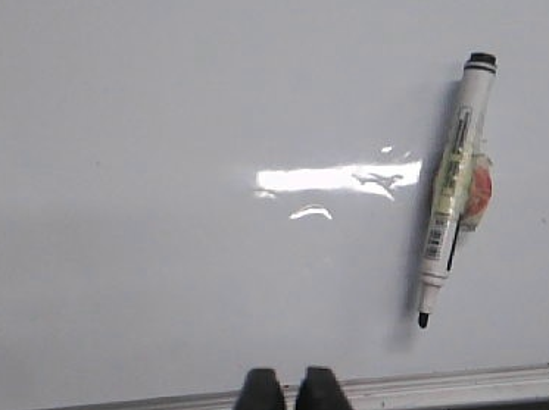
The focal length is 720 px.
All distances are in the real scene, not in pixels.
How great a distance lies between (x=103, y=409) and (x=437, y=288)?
0.567 ft

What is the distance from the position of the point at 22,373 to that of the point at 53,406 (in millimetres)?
22

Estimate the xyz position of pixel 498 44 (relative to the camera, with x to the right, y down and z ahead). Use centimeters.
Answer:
(11.4, -8.2, 37.0)

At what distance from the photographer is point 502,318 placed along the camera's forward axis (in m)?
0.37

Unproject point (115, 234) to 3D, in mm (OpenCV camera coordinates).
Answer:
(-78, 14, 357)

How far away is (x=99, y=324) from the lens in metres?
0.36

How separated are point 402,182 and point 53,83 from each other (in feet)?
0.59

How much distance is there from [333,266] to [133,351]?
0.11 m

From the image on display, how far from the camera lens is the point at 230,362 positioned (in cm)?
36.1

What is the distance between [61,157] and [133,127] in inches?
1.48

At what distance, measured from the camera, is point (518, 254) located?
372 millimetres

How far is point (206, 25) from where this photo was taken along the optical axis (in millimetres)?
361

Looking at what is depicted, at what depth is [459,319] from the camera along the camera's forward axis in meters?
0.37

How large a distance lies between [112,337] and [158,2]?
16.6 cm

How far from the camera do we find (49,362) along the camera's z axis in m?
0.35

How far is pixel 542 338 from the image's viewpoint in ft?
1.23

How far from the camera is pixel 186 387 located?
1.181ft

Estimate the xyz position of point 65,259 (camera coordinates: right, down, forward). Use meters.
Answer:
(-0.102, 0.027, 0.356)
